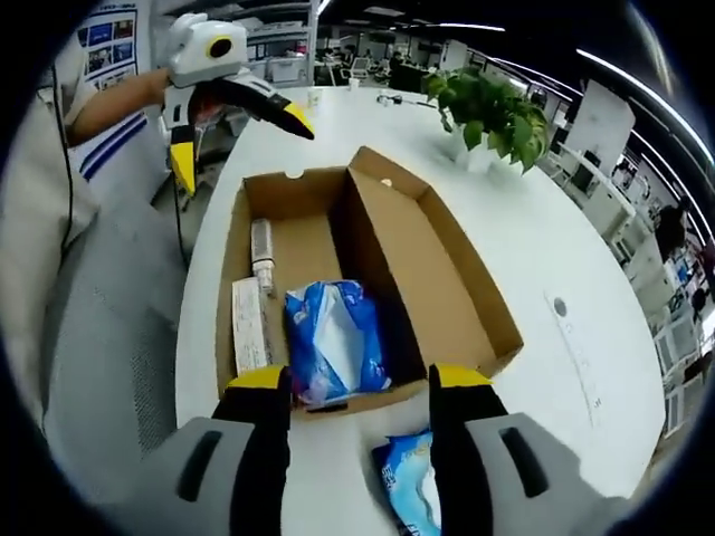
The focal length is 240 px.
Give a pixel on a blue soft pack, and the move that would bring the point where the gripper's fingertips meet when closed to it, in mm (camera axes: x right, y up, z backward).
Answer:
(335, 340), offset (-31, -11, -71)

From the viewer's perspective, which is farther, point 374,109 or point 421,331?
point 374,109

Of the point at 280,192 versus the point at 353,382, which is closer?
the point at 353,382

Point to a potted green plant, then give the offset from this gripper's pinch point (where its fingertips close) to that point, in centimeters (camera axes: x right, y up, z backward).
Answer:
(492, 106), offset (29.1, 41.3, -25.3)

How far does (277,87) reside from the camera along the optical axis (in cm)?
163.6

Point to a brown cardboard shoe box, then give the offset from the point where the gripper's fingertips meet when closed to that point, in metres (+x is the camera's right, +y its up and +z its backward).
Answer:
(447, 257), offset (0.118, 0.065, -0.199)

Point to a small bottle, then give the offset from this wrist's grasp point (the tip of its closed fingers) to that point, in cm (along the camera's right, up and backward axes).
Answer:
(263, 257), offset (-13.0, 6.4, -14.9)

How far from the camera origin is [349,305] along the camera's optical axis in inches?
8.79

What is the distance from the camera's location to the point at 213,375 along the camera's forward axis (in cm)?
20.6

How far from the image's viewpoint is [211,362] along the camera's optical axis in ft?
0.703

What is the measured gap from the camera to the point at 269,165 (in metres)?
0.476

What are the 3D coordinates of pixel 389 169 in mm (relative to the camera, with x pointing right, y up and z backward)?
(47, 147, -342)

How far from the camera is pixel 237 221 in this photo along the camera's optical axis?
253 mm

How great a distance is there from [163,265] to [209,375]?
7.60 inches

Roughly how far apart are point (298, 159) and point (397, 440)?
1.814ft

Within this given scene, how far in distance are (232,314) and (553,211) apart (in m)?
0.814

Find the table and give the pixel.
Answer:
[581, 369]

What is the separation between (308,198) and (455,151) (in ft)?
1.564

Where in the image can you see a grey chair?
(112, 335)

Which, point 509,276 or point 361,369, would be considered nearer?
point 361,369

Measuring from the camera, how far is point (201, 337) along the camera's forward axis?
0.230 metres

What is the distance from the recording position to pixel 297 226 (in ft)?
1.167

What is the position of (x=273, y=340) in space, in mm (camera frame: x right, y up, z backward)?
(-95, -85, -242)
